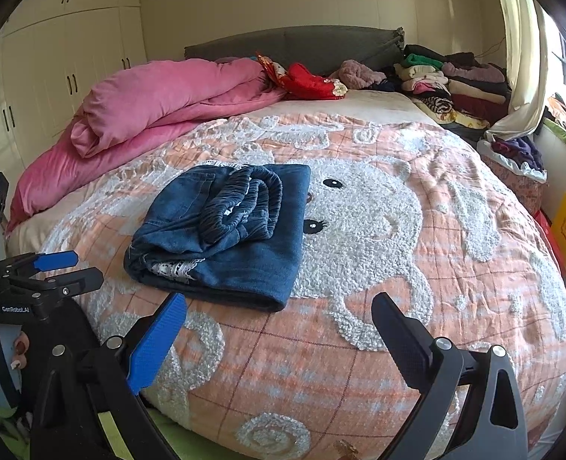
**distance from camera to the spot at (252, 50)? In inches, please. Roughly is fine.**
about 66 in

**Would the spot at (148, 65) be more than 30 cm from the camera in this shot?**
yes

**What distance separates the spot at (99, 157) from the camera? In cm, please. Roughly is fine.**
about 51 cm

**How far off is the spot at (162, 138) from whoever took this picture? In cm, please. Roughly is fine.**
about 66 cm

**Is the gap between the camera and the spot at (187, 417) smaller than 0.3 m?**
yes

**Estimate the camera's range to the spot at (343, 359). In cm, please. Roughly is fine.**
about 16 cm

